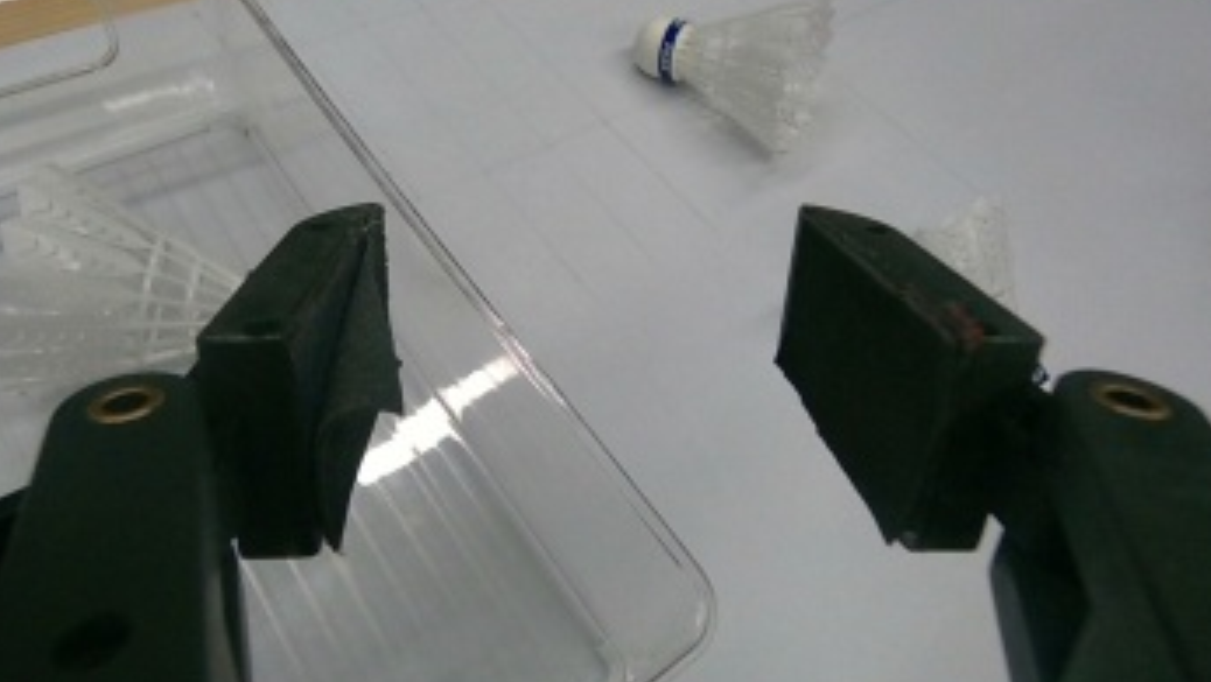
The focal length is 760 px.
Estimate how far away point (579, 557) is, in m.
0.22
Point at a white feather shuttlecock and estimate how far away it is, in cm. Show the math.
Position in the image: (110, 295)
Opposite edges: (41, 385), (137, 222)
Apparent size = sqrt((137 - 41)^2 + (385 - 222)^2) = 189 px
Actual size: about 4.9 cm
Distance from the camera = focal length * actual size / apparent size = 760 * 4.9 / 189 = 19.7 cm
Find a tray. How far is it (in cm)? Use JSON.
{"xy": [505, 606], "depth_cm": 20.8}
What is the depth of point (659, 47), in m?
0.33
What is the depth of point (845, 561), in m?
0.23
